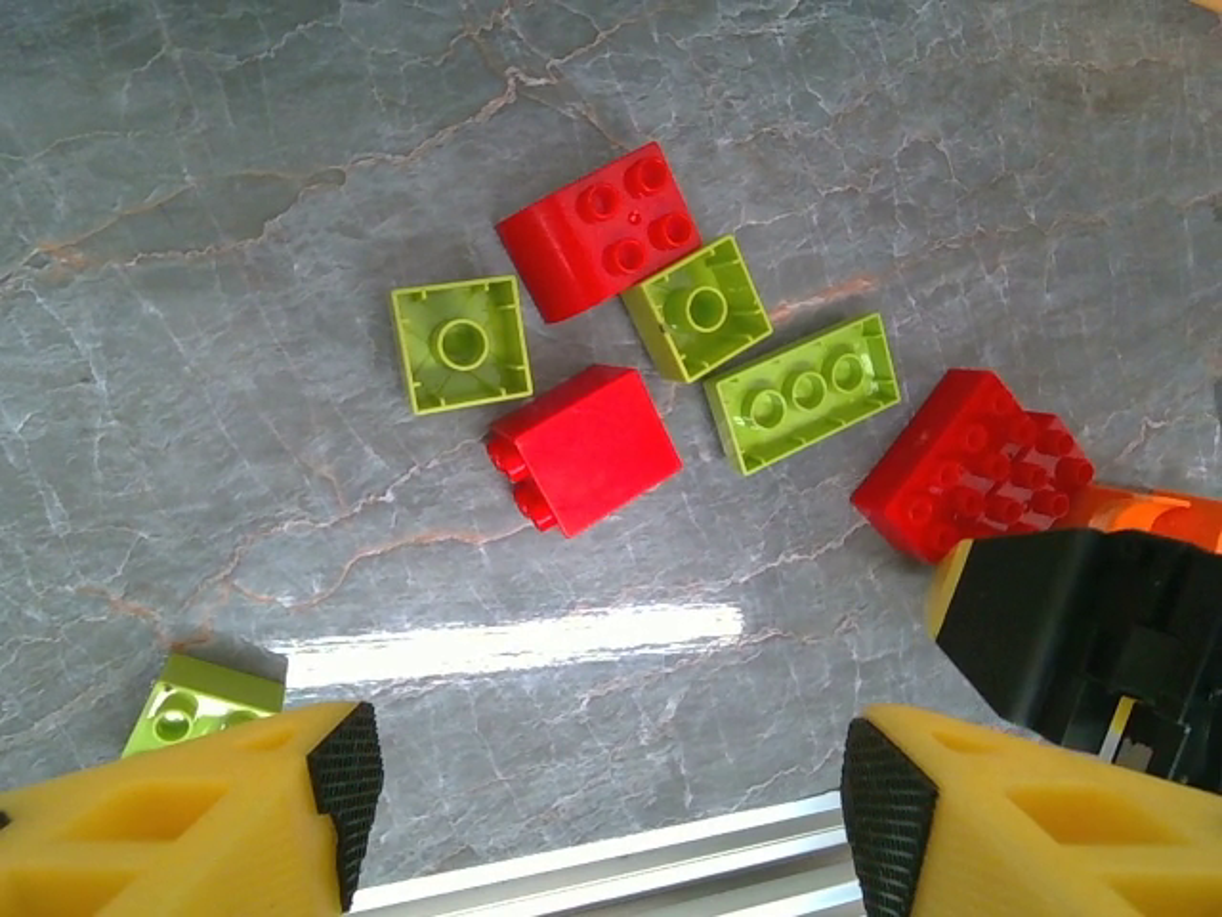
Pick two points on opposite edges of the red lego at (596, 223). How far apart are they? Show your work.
True span ≈ 3.1 cm
Opposite edges: (574, 181), (629, 286)
Span in pixels = √((629 - 574)² + (286 - 181)²) = 119 px
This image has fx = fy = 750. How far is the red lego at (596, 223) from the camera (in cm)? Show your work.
Distance from the camera = focal length · true span / span in pixels = 750 · 3.1 / 119 = 19.5 cm
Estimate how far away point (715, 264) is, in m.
0.221
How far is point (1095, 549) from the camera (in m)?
0.207
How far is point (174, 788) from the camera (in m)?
0.069
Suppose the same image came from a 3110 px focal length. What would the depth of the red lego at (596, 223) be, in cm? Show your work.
Distance from the camera = focal length · true span / span in pixels = 3110 · 3.1 / 119 = 81.0 cm
